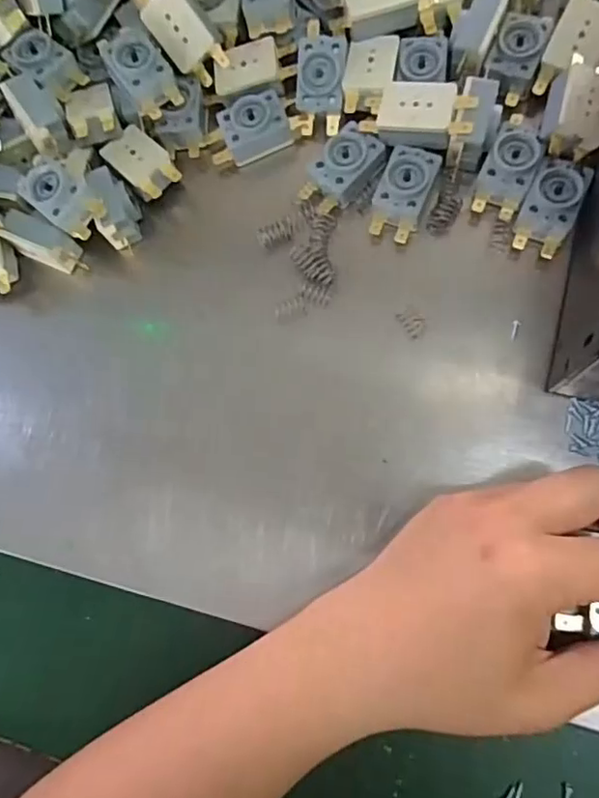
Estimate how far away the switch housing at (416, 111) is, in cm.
30.7
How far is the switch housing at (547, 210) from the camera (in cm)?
30.1
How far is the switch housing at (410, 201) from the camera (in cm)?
31.2
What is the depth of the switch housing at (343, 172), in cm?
31.7
